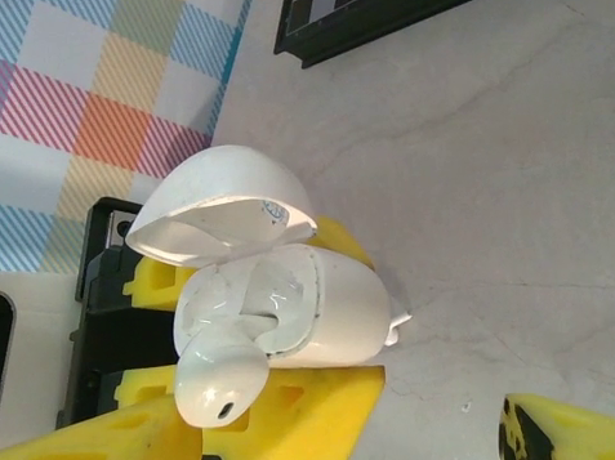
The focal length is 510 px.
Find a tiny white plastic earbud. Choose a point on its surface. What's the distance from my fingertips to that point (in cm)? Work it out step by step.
Where the fingertips would meet: pixel (350, 420), depth ≈ 9.3 cm
Tiny white plastic earbud: pixel (223, 369), depth ≈ 8.0 cm
Forward = object depth - fingertip depth = 8.0 - 9.3 = -1.3 cm
Right of the fingertips ≈ -2.0 cm
Down from the fingertips ≈ -1.3 cm
Straight-line distance = √(forward² + right² + down²) = √((-1.3)² + (-2.0)² + (-1.3)²) = 2.7 cm
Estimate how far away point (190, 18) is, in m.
0.755
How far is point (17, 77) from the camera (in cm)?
63.2
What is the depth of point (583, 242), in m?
0.308
